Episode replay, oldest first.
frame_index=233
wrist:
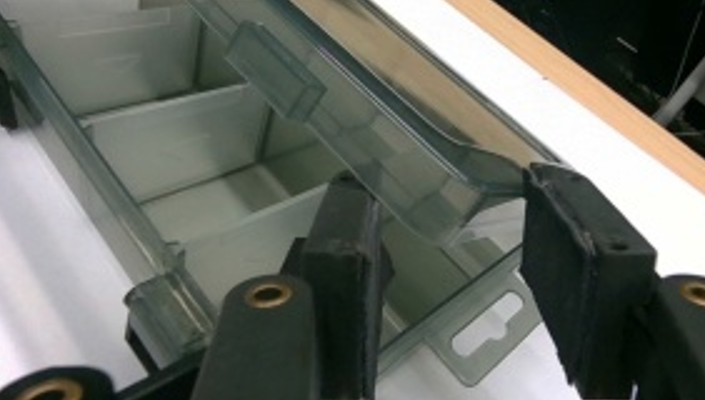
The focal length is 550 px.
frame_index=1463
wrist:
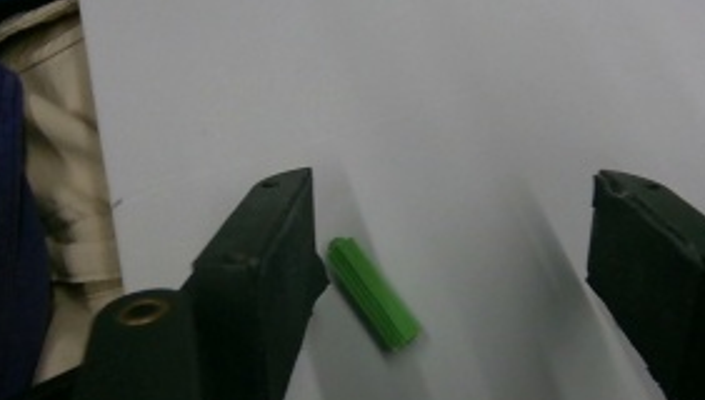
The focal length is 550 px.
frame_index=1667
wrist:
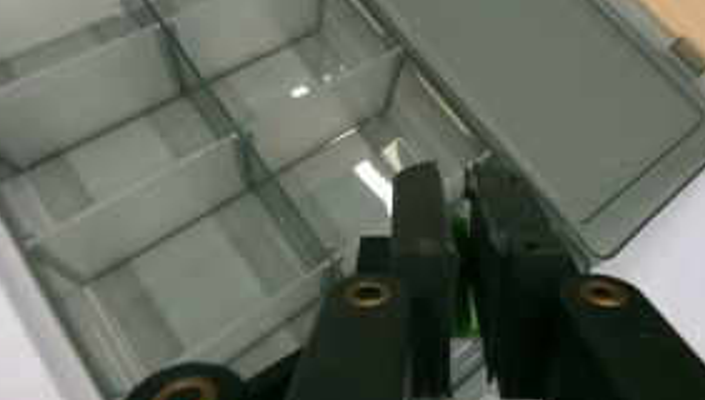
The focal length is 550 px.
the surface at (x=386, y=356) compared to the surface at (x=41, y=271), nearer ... the surface at (x=386, y=356)
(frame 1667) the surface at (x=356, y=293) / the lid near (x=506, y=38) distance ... 7.8 in
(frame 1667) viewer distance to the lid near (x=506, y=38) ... 9.4 in
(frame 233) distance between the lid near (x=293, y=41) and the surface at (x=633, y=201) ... 9.3 in
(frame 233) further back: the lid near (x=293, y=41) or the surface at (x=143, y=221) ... the surface at (x=143, y=221)
